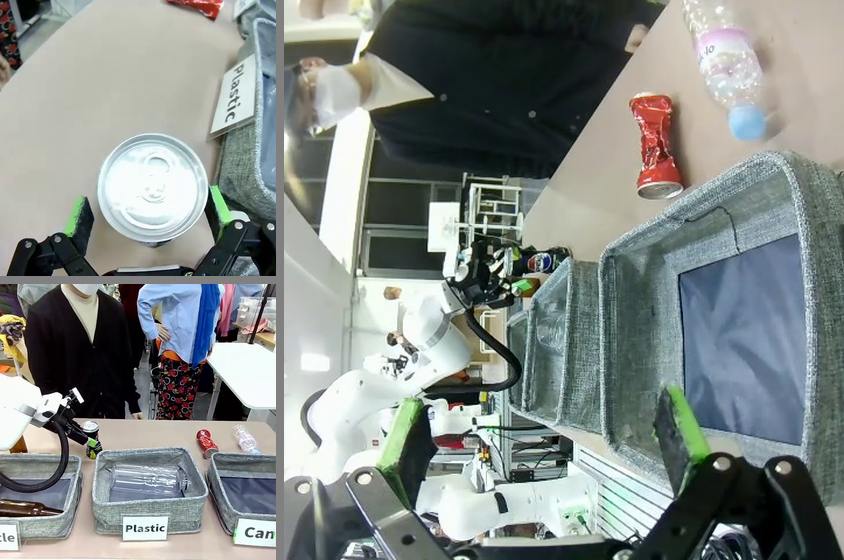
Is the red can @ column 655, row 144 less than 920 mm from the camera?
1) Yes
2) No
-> 1) Yes
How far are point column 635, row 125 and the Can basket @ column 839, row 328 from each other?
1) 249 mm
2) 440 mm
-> 2) 440 mm
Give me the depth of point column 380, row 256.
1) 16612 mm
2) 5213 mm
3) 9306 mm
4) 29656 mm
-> 2) 5213 mm
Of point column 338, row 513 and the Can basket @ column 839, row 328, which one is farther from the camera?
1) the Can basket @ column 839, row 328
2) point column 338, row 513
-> 1) the Can basket @ column 839, row 328
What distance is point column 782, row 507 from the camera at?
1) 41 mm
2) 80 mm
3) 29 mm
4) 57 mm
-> 2) 80 mm
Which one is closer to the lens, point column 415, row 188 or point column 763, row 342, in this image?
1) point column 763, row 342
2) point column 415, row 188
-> 1) point column 763, row 342
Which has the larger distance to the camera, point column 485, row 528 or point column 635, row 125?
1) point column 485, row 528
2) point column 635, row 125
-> 1) point column 485, row 528
